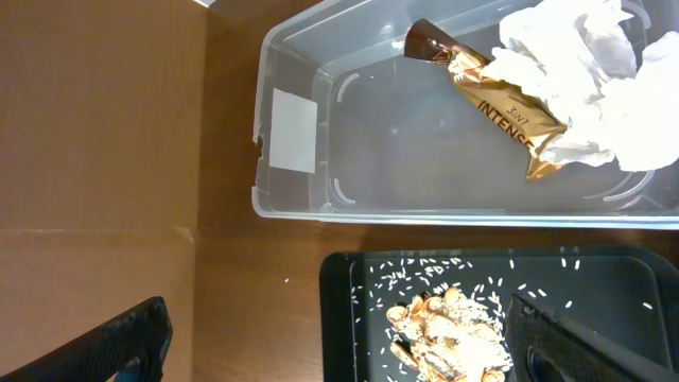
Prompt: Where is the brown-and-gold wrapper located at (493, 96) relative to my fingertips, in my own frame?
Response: 12 cm right, 2 cm up and 20 cm forward

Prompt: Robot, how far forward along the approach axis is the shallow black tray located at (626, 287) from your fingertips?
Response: approx. 11 cm

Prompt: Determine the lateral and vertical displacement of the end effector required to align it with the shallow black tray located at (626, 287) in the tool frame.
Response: 19 cm right and 9 cm down

